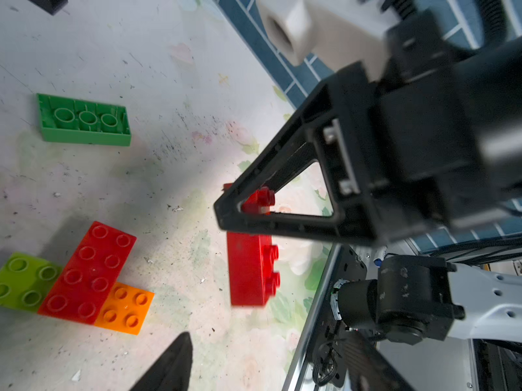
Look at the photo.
(1) Suppose the red lego brick at pixel 81,288 gets flicked horizontally so it leaves the picture as soon as possible. Does it go right or left?
a) right b) left
Solution: b
(2) Measuring x from the photo's centre, increasing to the right, is the orange brick at pixel 127,304's horizontal error negative or positive?
a) positive b) negative
Solution: b
(3) Would the green brick at pixel 75,121 have a smaller row number than the orange brick at pixel 127,304 in an image array where row 0 is the top?
a) yes b) no
Solution: a
(4) Which has less clearance from the photo's top edge, the red lego brick at pixel 81,288 or the green brick at pixel 75,121?
a) the green brick b) the red lego brick
Solution: a
